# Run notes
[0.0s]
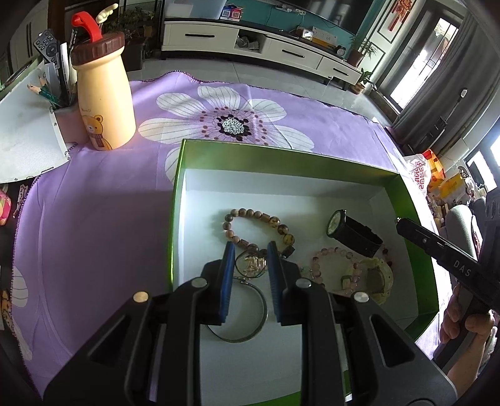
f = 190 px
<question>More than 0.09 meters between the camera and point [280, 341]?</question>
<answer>yep</answer>
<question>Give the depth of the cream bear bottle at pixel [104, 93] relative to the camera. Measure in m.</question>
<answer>About 0.133 meters from the camera.</answer>
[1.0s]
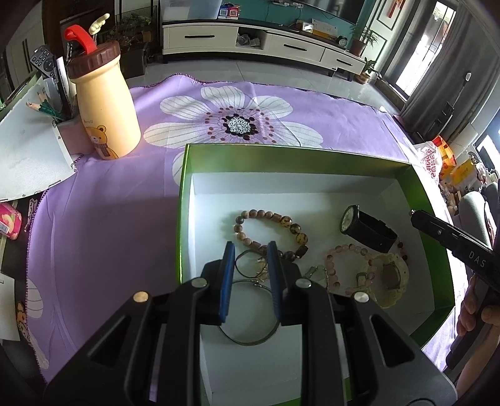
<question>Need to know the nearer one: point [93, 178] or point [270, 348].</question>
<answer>Closer: point [270, 348]</answer>
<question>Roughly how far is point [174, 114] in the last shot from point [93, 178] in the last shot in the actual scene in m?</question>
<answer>It's about 0.149 meters.</answer>
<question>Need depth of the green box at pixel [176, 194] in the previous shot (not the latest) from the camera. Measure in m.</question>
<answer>Somewhere near 0.117 meters.</answer>
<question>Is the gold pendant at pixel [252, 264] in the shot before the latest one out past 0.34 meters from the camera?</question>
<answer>nope</answer>
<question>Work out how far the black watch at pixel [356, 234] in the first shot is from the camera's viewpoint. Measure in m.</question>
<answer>Roughly 0.173 meters from the viewpoint.</answer>
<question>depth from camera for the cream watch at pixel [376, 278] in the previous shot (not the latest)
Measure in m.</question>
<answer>Its depth is about 0.169 meters.</answer>
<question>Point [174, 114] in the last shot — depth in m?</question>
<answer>Point [174, 114] in the last shot sits about 0.253 meters away.</answer>
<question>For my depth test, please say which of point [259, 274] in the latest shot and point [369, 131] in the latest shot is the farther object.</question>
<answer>I'd go with point [369, 131] in the latest shot.</answer>
